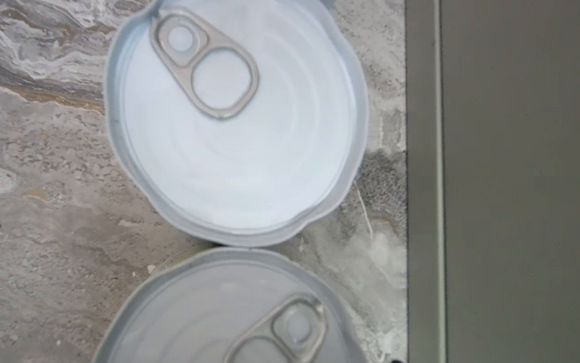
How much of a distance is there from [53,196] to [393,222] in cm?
16.5

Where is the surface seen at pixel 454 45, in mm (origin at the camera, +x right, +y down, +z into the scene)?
(74, -58, 162)

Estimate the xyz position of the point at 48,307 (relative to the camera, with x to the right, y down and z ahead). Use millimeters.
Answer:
(-100, 49, 106)

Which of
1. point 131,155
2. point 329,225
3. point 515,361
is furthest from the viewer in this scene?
point 329,225

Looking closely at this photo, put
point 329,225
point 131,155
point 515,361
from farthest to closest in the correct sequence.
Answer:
point 329,225
point 515,361
point 131,155

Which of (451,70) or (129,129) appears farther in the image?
(451,70)

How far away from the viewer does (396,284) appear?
16.4cm

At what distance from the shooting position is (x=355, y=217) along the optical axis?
0.531ft

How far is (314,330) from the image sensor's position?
0.08 meters

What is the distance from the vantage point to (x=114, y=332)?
6.4 centimetres

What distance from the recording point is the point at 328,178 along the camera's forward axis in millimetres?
92

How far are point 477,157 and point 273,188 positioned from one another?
10.1 centimetres

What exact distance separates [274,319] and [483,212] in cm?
10.4

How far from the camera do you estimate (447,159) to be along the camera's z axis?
0.517ft

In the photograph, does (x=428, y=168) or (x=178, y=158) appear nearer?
(x=178, y=158)

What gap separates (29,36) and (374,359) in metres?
0.21

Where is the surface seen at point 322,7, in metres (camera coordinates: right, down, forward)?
(0.009, -0.047, 0.096)

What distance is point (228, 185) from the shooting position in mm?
82

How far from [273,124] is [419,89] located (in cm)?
11.8

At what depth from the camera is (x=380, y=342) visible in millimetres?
155

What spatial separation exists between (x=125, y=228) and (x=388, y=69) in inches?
6.25

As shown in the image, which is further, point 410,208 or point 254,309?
point 410,208

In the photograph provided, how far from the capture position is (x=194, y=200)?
0.08 meters
